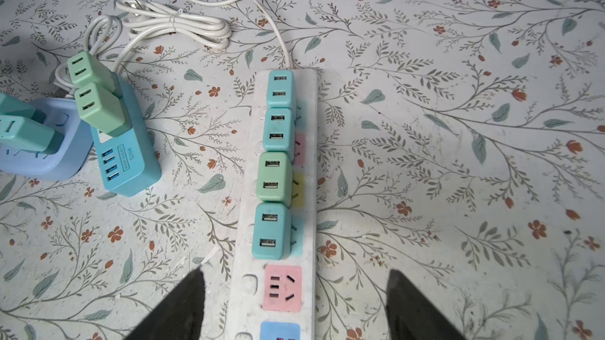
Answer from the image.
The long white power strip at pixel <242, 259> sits 15 cm from the gripper's fingertips.
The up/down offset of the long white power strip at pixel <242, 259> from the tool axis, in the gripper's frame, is 10 cm down.
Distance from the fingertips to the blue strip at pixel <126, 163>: 26 cm.
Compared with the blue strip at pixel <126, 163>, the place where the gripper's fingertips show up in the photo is lower.
